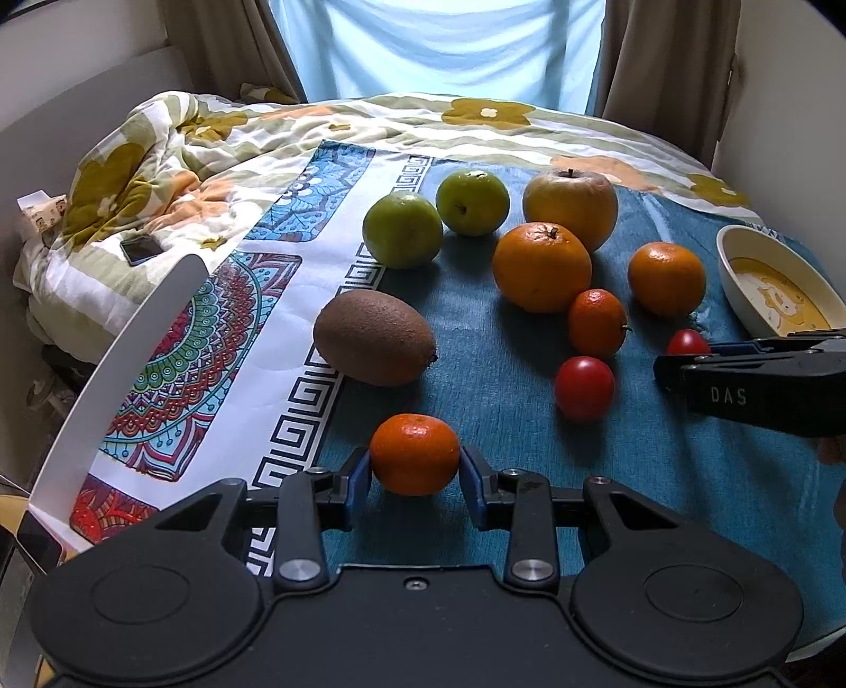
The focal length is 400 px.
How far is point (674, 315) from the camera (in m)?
0.223
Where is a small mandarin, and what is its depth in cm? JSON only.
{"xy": [415, 454], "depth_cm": 13.7}
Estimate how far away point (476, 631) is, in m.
0.048
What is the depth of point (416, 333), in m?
0.192
